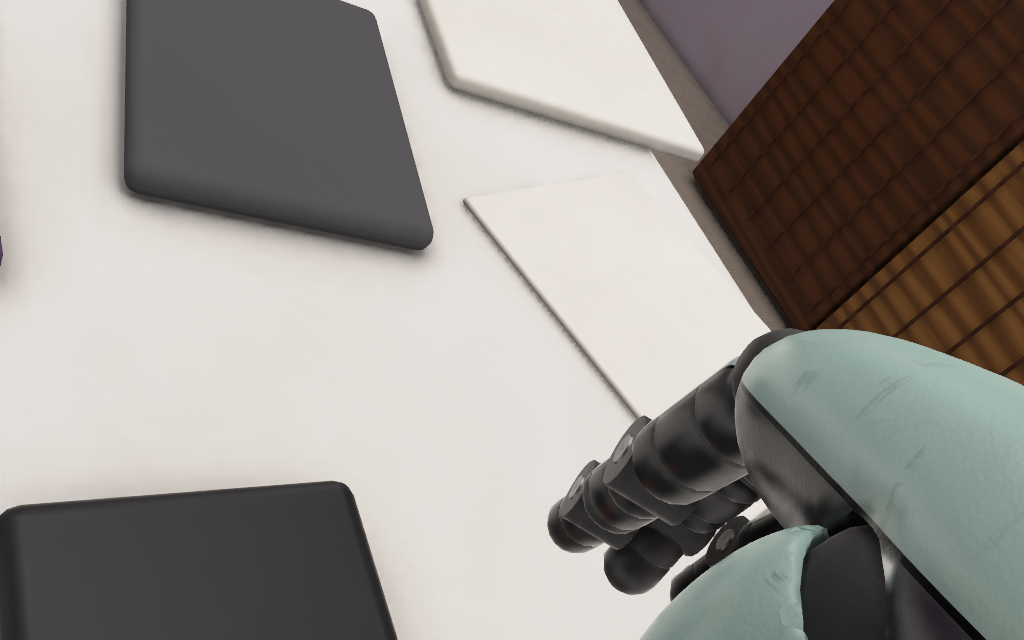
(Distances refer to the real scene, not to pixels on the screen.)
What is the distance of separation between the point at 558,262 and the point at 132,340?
264 millimetres

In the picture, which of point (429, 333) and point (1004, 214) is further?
point (1004, 214)

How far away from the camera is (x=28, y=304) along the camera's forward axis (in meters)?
0.363

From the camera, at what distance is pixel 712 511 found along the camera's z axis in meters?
0.197

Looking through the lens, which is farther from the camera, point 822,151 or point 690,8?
point 690,8

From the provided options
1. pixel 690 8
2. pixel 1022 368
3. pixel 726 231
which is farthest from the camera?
pixel 690 8

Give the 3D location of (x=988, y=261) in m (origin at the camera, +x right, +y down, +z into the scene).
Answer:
(0.962, -0.118, 1.849)

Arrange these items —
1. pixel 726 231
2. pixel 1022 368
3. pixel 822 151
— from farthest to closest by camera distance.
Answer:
pixel 726 231
pixel 822 151
pixel 1022 368

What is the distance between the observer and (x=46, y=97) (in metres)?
0.442

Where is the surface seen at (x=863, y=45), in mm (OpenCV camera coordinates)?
(802, -626, 2090)

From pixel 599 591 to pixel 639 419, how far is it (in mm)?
255

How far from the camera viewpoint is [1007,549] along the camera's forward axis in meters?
0.069

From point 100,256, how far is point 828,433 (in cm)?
36.7

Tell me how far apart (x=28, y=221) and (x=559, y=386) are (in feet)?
0.869

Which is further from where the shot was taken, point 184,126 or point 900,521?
point 184,126

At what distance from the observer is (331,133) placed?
507 millimetres

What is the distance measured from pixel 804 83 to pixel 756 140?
18.2 cm

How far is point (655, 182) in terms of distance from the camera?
2.322 feet

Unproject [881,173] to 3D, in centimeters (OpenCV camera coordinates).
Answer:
(82.4, -32.7, 204.4)

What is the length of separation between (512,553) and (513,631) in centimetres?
3.6

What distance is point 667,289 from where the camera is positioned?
60.4 cm

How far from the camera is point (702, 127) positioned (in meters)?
2.800

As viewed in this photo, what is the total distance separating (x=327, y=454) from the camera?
38.8cm
